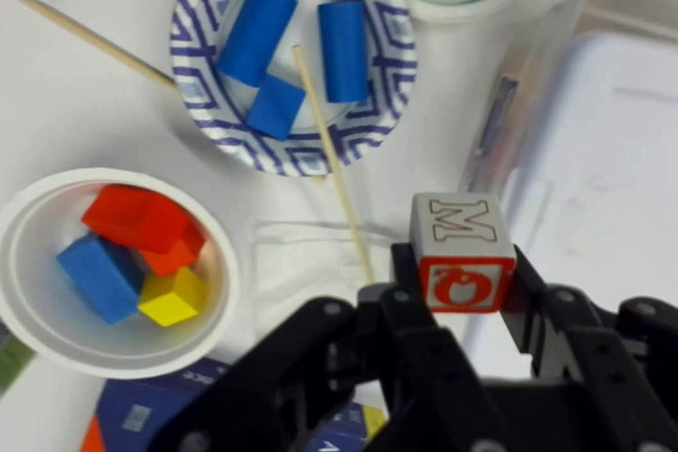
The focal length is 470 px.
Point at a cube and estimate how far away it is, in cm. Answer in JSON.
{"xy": [459, 237], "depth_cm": 14.9}
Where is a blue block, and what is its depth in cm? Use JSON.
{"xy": [97, 261], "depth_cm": 32.2}
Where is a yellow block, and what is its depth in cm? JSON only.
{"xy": [174, 293], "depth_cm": 32.9}
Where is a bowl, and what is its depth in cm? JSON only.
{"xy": [128, 350], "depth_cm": 34.2}
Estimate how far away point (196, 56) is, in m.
0.288
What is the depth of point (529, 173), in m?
0.242
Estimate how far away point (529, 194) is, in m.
0.244
